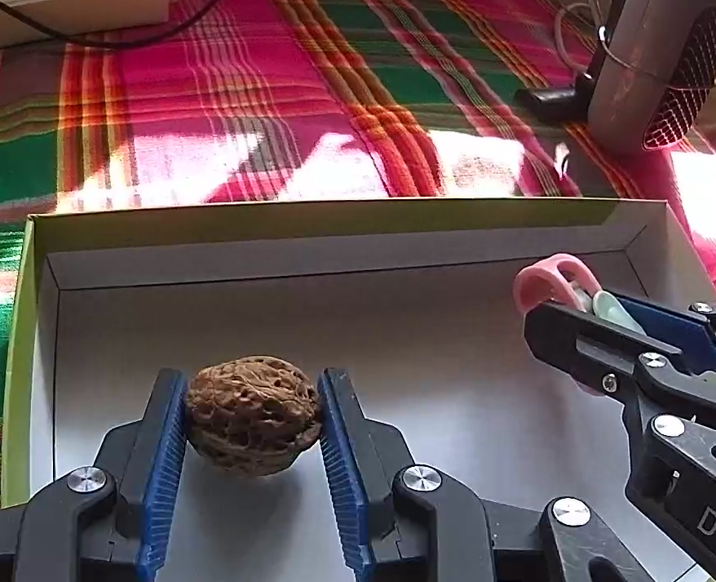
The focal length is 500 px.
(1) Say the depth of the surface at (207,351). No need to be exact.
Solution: 14 centimeters
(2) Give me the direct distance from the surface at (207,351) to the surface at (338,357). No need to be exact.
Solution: 4 centimeters
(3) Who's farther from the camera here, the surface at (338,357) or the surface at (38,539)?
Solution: the surface at (338,357)
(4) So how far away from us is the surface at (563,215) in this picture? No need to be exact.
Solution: 17 centimeters
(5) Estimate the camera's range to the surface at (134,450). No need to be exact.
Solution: 8 centimeters
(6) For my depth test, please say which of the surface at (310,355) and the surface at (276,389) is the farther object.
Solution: the surface at (310,355)
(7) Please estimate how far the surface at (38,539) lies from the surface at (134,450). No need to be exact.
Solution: 3 centimeters
